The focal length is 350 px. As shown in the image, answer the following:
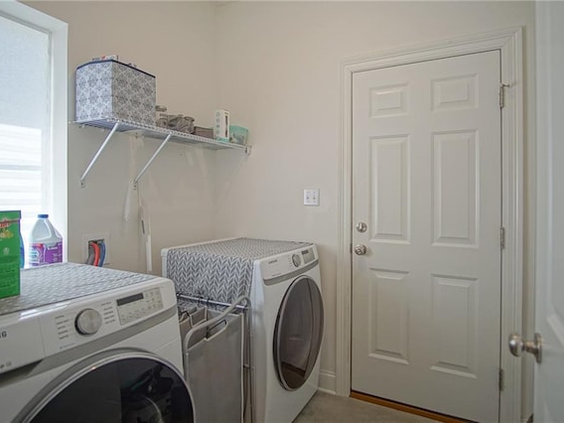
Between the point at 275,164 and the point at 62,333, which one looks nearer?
the point at 62,333

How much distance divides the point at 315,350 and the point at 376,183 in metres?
1.04

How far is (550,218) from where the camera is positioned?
72 centimetres

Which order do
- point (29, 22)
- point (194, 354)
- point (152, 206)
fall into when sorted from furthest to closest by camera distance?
point (152, 206) > point (29, 22) > point (194, 354)

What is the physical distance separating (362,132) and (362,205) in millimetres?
437

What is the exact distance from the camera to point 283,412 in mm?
1776

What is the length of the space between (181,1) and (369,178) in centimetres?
164

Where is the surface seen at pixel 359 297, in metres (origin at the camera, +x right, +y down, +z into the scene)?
(0.48, 0.53, 2.14)

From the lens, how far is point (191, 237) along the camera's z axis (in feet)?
7.82

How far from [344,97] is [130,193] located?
1.37 m

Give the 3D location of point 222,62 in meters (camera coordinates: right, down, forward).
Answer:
(-0.43, -1.09, 2.56)

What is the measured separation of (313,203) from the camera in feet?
7.34

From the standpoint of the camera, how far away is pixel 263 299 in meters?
1.58

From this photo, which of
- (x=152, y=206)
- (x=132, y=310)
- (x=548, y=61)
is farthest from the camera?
(x=152, y=206)

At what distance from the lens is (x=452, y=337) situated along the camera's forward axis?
6.28 ft

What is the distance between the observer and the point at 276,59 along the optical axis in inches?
92.6

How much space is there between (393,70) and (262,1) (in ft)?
3.46

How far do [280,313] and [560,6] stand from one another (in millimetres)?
1443

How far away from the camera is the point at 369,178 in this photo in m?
2.09

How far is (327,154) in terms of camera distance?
2.19m

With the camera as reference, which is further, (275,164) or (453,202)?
(275,164)

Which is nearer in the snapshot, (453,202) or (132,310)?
(132,310)

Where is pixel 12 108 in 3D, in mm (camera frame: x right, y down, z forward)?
(-1193, -455, 1572)
